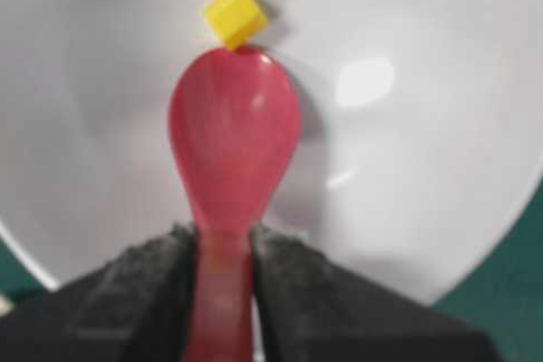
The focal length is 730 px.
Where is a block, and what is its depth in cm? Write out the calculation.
Position in the image: (235, 15)
Endpoints: (215, 31), (254, 1)
Size in pixels = sqrt((254 - 215)^2 + (31 - 1)^2) = 49 px
True size ≈ 1.4 cm
Distance from the camera = focal length * true size / size in pixels = 730 * 1.4 / 49 = 20.9 cm
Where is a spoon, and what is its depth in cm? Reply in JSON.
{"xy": [233, 146], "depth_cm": 19.6}
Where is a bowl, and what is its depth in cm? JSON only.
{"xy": [443, 101], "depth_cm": 20.5}
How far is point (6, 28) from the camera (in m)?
0.198
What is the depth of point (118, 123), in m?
0.225
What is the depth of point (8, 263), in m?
0.255
